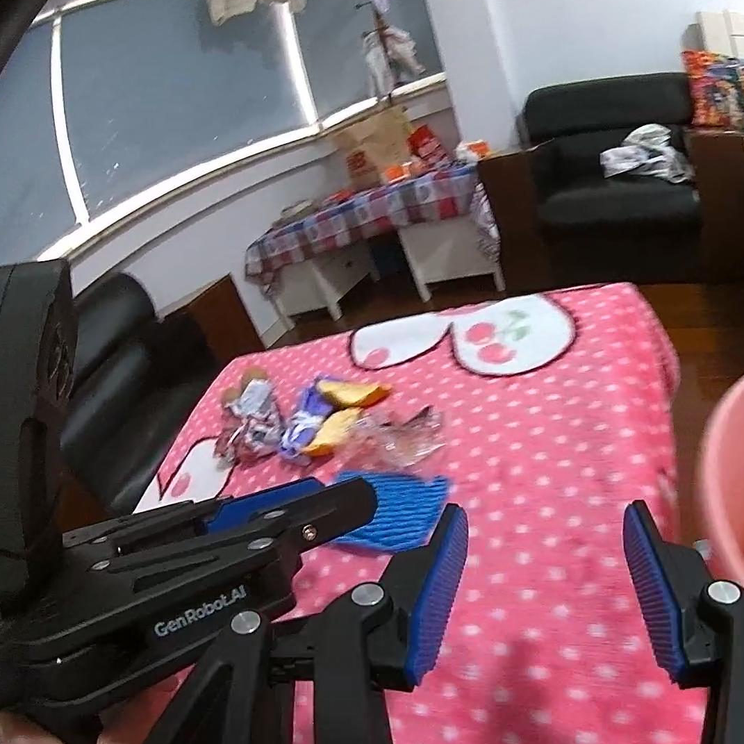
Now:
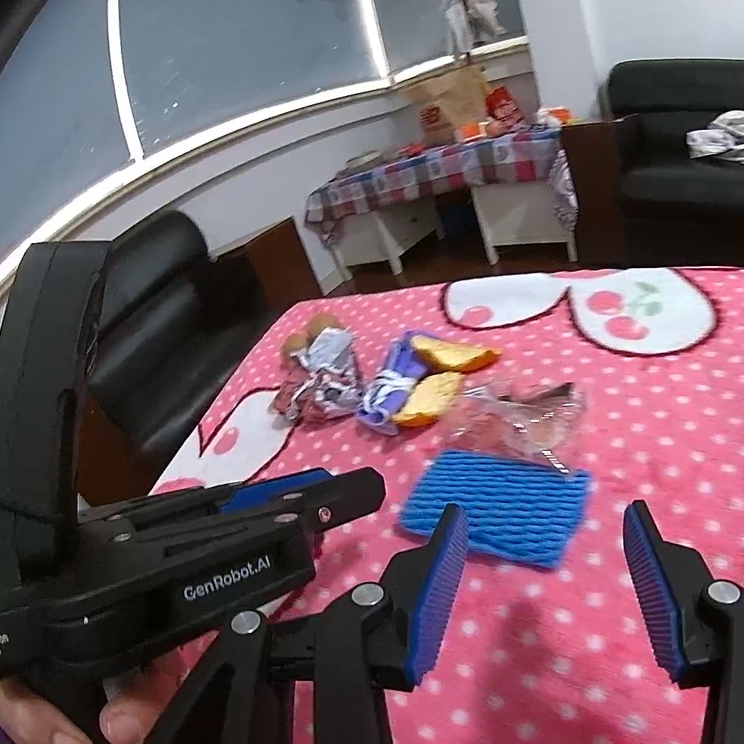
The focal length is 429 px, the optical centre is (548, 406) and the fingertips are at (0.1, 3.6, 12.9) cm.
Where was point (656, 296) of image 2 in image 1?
[524, 322]
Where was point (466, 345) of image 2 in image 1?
[365, 384]
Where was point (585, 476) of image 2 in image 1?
[443, 480]
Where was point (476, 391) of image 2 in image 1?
[362, 421]
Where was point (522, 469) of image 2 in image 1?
[395, 480]
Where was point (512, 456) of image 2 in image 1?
[388, 470]
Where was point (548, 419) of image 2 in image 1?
[413, 437]
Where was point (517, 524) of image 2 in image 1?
[388, 521]
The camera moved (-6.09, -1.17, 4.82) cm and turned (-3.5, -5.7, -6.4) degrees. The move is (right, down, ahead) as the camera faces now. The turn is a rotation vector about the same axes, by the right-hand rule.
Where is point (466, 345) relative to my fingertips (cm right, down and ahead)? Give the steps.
Same point in image 1: (365, 384)
Lens distortion: too large to triangulate
Depth by eye ≈ 31.9 cm
Right of the camera ≈ -6.3 cm
Down from the camera ≈ -4.6 cm
From the fingertips = (right, down, depth) − fingertips = (-6.3, -4.6, 31.9) − (0.1, 3.6, 12.9) = (-6.4, -8.2, 19.0) cm
Between the fingers? no
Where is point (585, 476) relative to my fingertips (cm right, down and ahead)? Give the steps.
Same point in image 1: (443, 480)
Lens distortion: small
Corrected for the turn = (443, 480) rotated by (3.5, 5.7, 6.4) degrees = (482, 443)
Parallax in x = 482 − 585 = -103 px
Pixels from centre = 482 − 548 = -66 px
Depth = (focal length × move right − pixels from centre × move ahead) / parallax = (429 × (-6.09) − (-66) × 4.82) / (-103) = (-2612.61 − (-318.12)) / (-103) = -2294.49 / (-103) = 22.3 cm
Right of the camera = (x − centre x) × depth / focal length = (585 − 548) × 22.3 / 429 = 1.9 cm
Down from the camera = (y − centre y) × depth / focal length = (476 − 406) × 22.3 / 429 = 3.6 cm
From the fingertips = (right, down, depth) − fingertips = (1.9, 3.6, 22.3) − (0.1, 3.6, 12.9) = (1.8, 0.0, 9.4) cm
Between the fingers? no
